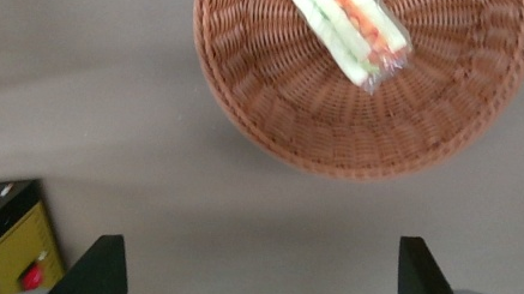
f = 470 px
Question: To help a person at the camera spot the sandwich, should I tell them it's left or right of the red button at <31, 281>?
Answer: right

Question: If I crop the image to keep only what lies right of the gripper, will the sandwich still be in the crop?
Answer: yes

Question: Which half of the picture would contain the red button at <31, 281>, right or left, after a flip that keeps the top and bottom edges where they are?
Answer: right

